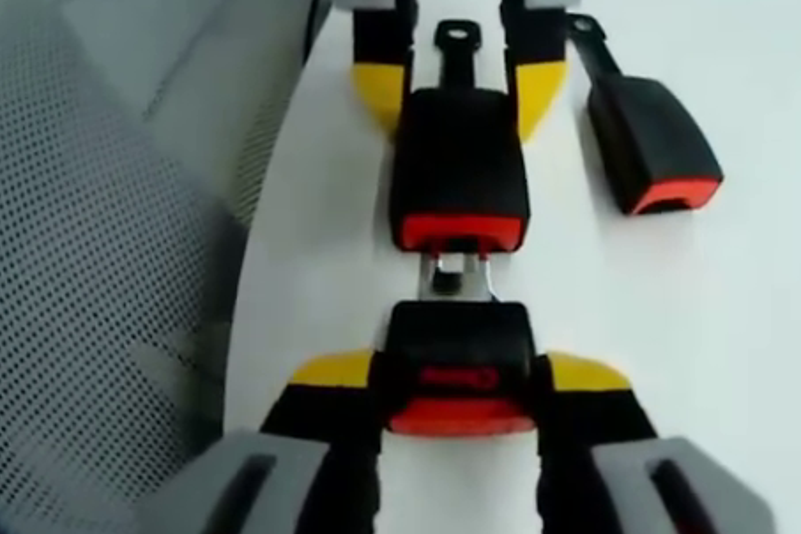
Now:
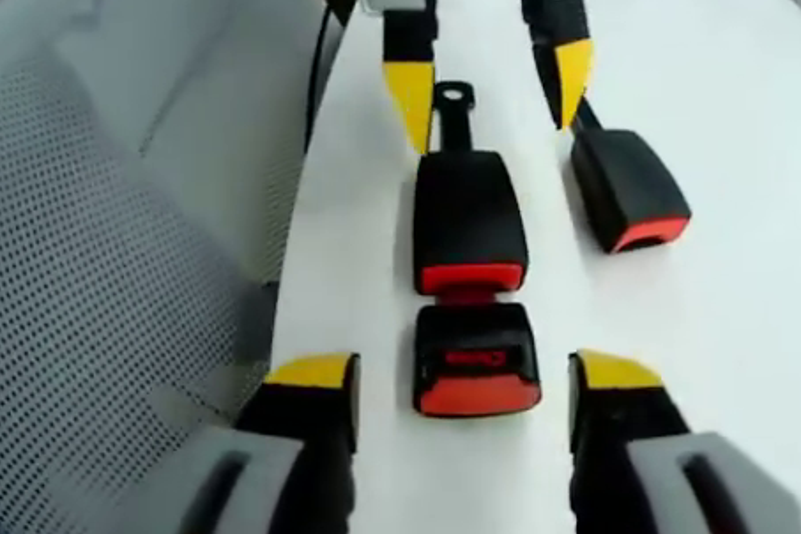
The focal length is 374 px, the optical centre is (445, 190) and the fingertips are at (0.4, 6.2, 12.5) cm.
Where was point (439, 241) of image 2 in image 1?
[427, 187]
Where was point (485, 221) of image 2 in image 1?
[482, 171]
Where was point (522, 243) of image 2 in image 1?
[524, 198]
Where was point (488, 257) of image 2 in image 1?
[485, 208]
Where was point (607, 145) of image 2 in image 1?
[629, 94]
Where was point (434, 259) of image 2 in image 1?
[420, 206]
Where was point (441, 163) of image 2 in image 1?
[436, 103]
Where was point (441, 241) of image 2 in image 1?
[430, 187]
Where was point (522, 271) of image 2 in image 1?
[522, 230]
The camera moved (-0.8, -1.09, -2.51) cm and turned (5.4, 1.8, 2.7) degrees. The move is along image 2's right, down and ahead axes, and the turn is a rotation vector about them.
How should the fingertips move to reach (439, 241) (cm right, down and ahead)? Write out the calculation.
In image 1: (427, 187)
Lens distortion: small
Without the rotation = (427, 187) rotated by (-5.4, -1.8, -2.7) degrees = (416, 223)
Shift in x = 416 - 439 = -23 px
Pixels from centre = 416 - 445 = -29 px
Depth = (focal length · move right - pixels from centre · move ahead) / shift = (374 · (-0.8) - (-29) · (-2.51)) / (-23) = (-299.2 - 72.79) / (-23) = -371.99 / (-23) = 16.2 cm
Right of the camera = (x - centre x) · depth / focal length = (439 - 445) · 16.2 / 374 = -0.3 cm
Down from the camera = (y - centre y) · depth / focal length = (241 - 190) · 16.2 / 374 = 2.2 cm
Offset = (right, down, depth) - fingertips = (-0.3, 2.2, 16.2) - (0.4, 6.2, 12.5) = (-0.7, -4.0, 3.7) cm
Is that point where the fingertips would close? no
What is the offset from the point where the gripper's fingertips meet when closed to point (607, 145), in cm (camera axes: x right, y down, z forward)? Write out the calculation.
In image 1: (629, 94)
Lens distortion: too large to triangulate
Estimated depth ≈ 19.9 cm
Right of the camera ≈ 9.3 cm
Down from the camera ≈ -2.6 cm
Offset = (right, down, depth) - fingertips = (9.3, -2.6, 19.9) - (0.4, 6.2, 12.5) = (8.9, -8.8, 7.4) cm
Is that point where the fingertips would close? no
